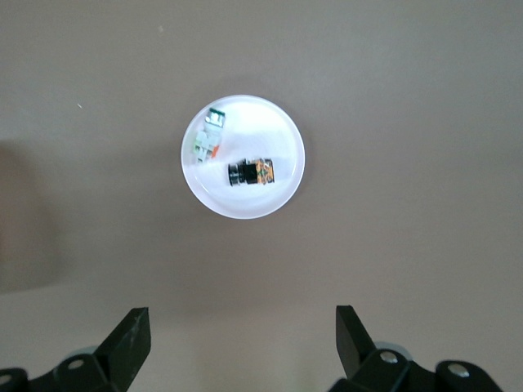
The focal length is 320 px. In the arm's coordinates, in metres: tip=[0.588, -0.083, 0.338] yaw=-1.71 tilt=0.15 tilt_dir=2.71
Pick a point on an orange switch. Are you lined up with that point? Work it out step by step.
Orange switch: pixel (252, 173)
Where the gripper would land: (262, 182)
Error right in the picture ≈ -0.016 m
Error up in the picture ≈ 0.014 m
Picture right, in the arm's axes = (cos(yaw), sin(yaw)) = (cos(-1.71), sin(-1.71)) = (-0.139, -0.990)
Picture up, in the arm's axes = (-sin(yaw), cos(yaw)) = (0.990, -0.139)
Move = error right × picture right + error up × picture up = -0.016 × (-0.139, -0.990) + 0.014 × (0.990, -0.139) = (0.016, 0.014) m
New position = tip + move = (0.588, -0.083) + (0.016, 0.014) = (0.604, -0.069) m
Distance to move = √(0.016² + 0.014²) = 0.021 m
Lined up (within 0.02 m)? 0.021 ≥ 0.02, so no
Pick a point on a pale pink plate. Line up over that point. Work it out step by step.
Pale pink plate: pixel (245, 211)
Where the gripper would land: (262, 182)
Error right in the picture ≈ -0.029 m
Error up in the picture ≈ -0.050 m
Picture right, in the arm's axes = (cos(yaw), sin(yaw)) = (cos(-1.71), sin(-1.71)) = (-0.139, -0.990)
Picture up, in the arm's axes = (-sin(yaw), cos(yaw)) = (0.990, -0.139)
Move = error right × picture right + error up × picture up = -0.029 × (-0.139, -0.990) + (-0.050) × (0.990, -0.139) = (-0.045, 0.036) m
New position = tip + move = (0.588, -0.083) + (-0.045, 0.036) = (0.543, -0.047) m
Distance to move = √((-0.045)² + 0.036²) = 0.058 m
Lined up before moving (within 0.02 m)? 0.058 ≥ 0.02, so no
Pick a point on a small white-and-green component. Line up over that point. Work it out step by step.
Small white-and-green component: pixel (208, 141)
Where the gripper would land: (262, 182)
Error right in the picture ≈ -0.075 m
Error up in the picture ≈ 0.062 m
Picture right, in the arm's axes = (cos(yaw), sin(yaw)) = (cos(-1.71), sin(-1.71)) = (-0.139, -0.990)
Picture up, in the arm's axes = (-sin(yaw), cos(yaw)) = (0.990, -0.139)
Move = error right × picture right + error up × picture up = -0.075 × (-0.139, -0.990) + 0.062 × (0.990, -0.139) = (0.072, 0.066) m
New position = tip + move = (0.588, -0.083) + (0.072, 0.066) = (0.660, -0.017) m
Distance to move = √(0.072² + 0.066²) = 0.098 m
Lined up before moving (within 0.02 m)? 0.098 ≥ 0.02, so no
